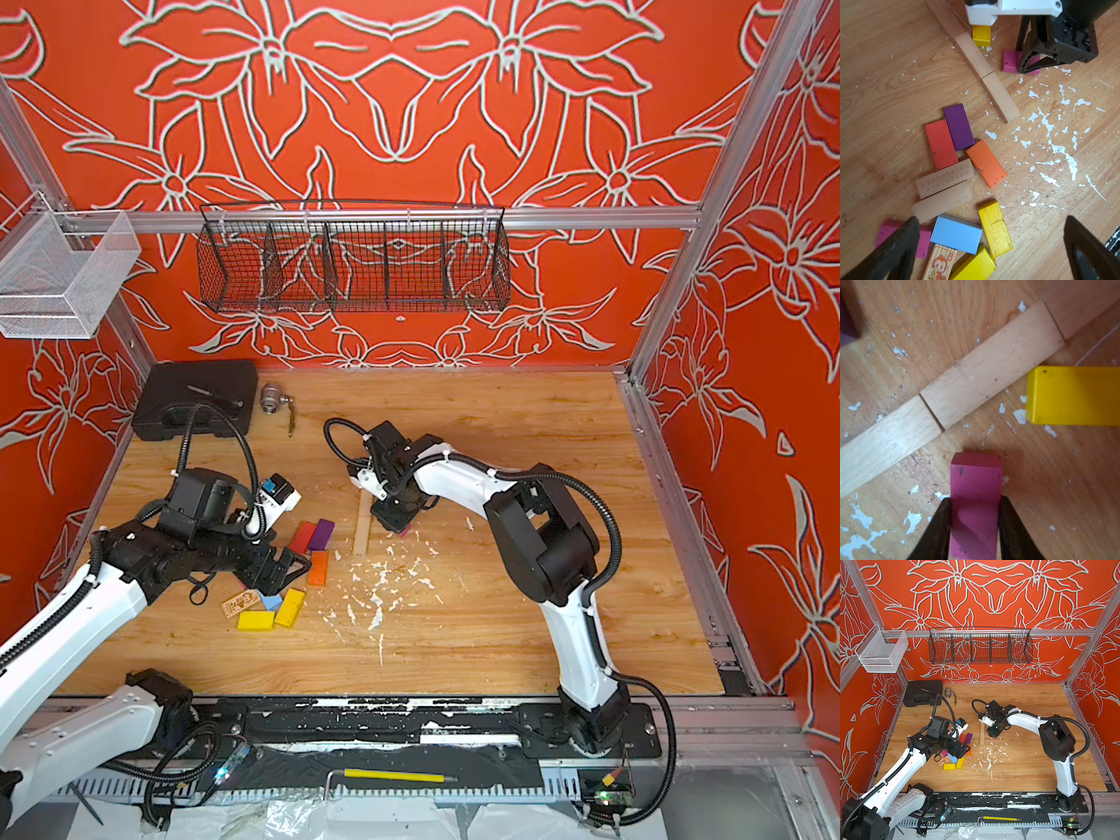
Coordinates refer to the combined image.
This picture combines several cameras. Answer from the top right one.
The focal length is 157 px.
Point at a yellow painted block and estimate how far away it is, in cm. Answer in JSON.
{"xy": [995, 235], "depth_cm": 20.6}
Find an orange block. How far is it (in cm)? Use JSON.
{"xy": [986, 164], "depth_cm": 22.0}
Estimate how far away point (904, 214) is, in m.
0.208
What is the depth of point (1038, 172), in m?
0.244
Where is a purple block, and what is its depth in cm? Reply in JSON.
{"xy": [959, 125], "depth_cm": 22.5}
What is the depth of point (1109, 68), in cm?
29.9
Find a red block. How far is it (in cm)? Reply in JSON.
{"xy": [940, 144], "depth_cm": 21.6}
